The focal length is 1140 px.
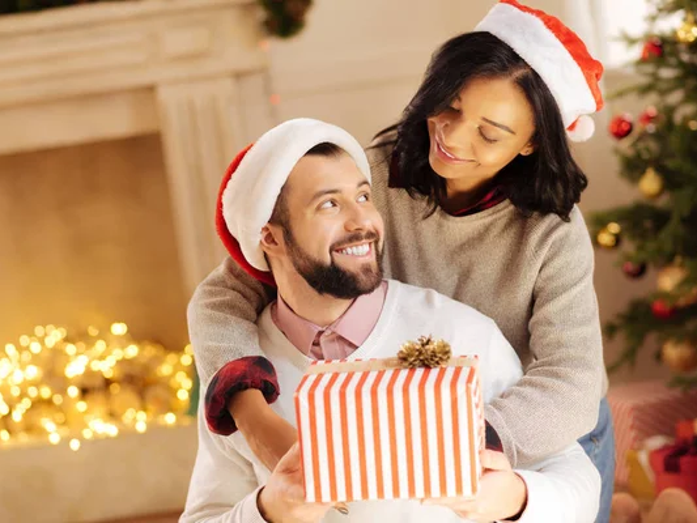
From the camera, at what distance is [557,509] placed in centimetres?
137

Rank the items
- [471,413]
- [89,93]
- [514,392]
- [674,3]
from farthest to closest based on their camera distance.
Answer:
1. [89,93]
2. [674,3]
3. [514,392]
4. [471,413]

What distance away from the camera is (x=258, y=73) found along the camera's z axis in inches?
143

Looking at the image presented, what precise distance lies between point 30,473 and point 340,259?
2497 millimetres

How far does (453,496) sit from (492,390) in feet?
1.20

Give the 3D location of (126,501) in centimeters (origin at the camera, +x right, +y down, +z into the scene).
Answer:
(-71, 76, 363)

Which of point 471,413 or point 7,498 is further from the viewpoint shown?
point 7,498

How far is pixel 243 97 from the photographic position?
11.9 ft

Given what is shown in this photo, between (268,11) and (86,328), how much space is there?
1.34 meters

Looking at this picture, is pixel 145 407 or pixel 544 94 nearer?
pixel 544 94

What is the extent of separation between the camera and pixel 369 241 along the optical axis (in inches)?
57.6

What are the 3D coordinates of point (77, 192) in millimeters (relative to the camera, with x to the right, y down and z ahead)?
(-954, -242, 4024)

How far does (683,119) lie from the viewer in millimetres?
3112

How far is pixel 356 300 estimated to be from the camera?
1533mm

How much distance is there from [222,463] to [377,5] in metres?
2.35

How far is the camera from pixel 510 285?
170 cm

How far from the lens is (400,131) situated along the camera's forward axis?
176cm

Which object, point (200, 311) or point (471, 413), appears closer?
point (471, 413)

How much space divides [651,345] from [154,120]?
183 cm

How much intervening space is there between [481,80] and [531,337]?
376 mm

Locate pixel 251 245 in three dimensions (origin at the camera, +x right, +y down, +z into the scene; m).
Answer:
(-0.13, -0.02, 1.55)

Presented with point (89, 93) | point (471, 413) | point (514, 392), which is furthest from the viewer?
point (89, 93)

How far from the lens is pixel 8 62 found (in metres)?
3.57
